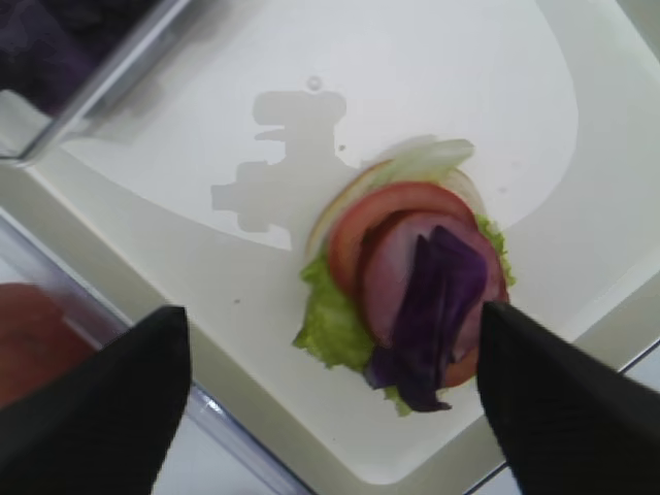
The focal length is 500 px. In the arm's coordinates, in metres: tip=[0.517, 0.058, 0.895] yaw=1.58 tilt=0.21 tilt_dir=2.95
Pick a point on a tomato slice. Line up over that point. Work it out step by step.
Tomato slice: at (356, 232)
Spot straight below the gripper: (323, 259)
Gap right in the picture: about 0.013 m
Gap up in the picture: about 0.012 m
Picture right, in the arm's axes = (cos(yaw), sin(yaw)) = (cos(1.58), sin(1.58)) = (-0.009, 1.000)
Picture up, in the arm's axes = (-sin(yaw), cos(yaw)) = (-1.000, -0.009)
Move = gap right * picture right + gap up * picture up = 0.013 * (-0.009, 1.000) + 0.012 * (-1.000, -0.009) = (-0.012, 0.013) m
Goal = tip + move = (0.517, 0.058) + (-0.012, 0.013) = (0.505, 0.071) m
Length of the move = sqrt((-0.012)^2 + 0.013^2) = 0.018 m
Lined up before the move (within 0.02 m)? 0.018 < 0.02, so yes
